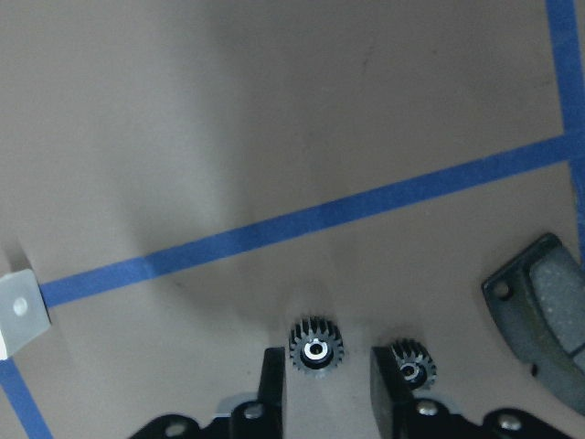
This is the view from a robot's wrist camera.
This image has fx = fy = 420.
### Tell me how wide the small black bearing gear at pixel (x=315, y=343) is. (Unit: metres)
0.021

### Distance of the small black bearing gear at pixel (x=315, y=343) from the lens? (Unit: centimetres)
16.9

